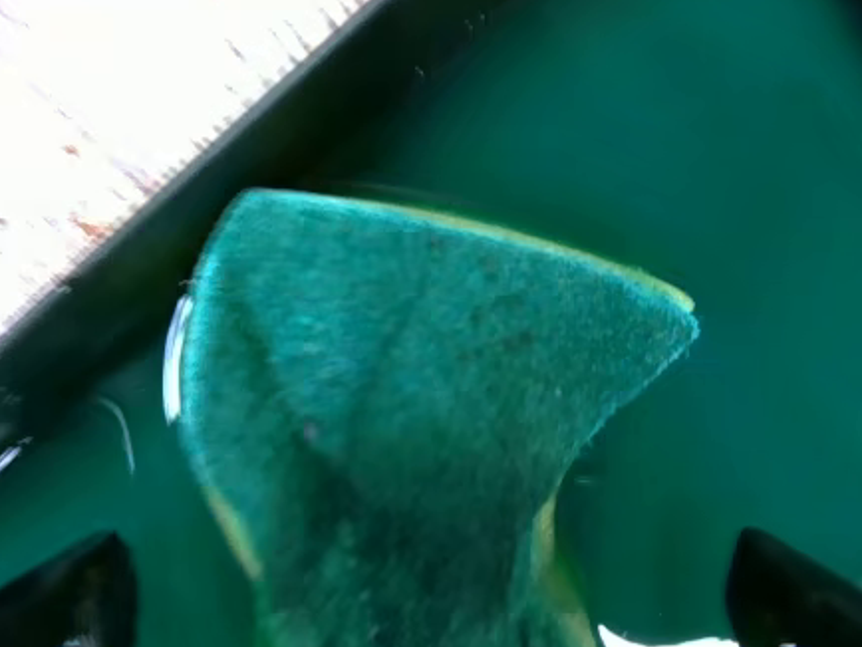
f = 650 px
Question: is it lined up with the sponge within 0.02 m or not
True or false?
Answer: False

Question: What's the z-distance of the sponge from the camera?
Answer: It's about 0.084 m away.

